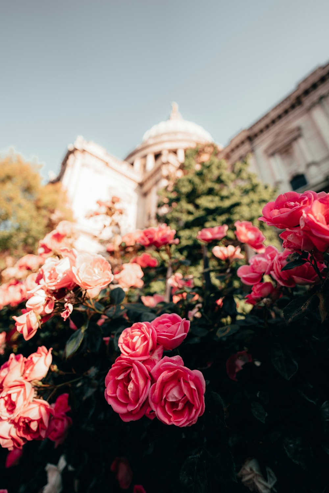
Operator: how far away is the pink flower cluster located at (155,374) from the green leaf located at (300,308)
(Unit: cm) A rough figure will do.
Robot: 22 cm
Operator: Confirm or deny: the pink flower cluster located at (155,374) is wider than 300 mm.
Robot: no
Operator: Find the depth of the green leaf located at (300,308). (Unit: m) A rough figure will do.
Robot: 0.38 m
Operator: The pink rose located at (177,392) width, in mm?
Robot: 77 mm
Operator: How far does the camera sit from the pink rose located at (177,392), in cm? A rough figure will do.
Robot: 36 cm
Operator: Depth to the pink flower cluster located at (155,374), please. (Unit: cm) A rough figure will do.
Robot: 36 cm
